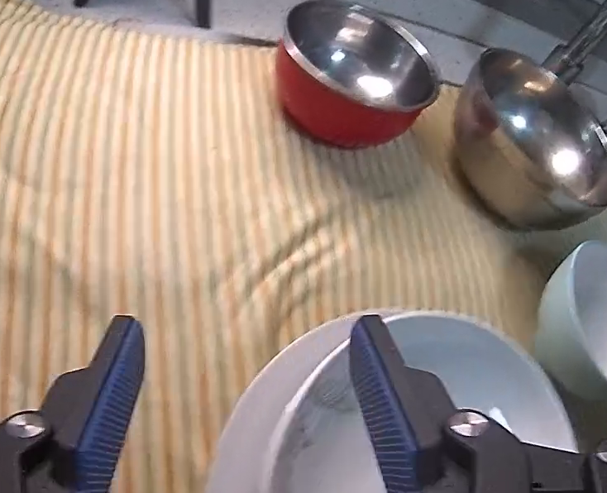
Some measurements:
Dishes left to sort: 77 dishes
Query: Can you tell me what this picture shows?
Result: A gripper with two dark, ridged fingers is held over a striped cloth with a red metal-lined bowl, a shiny metal pan or pot, and some pale dishes around it.
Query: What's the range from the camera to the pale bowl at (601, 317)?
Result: 31.8 cm
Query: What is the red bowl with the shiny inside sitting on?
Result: The red bowl is sitting on a striped cloth.
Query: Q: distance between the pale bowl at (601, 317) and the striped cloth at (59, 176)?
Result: 35.9 cm
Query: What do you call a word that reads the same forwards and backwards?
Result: A palindrome
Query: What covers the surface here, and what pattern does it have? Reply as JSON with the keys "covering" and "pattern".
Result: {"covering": "cloth", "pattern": "stripes"}
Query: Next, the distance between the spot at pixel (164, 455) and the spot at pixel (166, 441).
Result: 0.7 cm
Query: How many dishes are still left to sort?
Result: 77 dishes
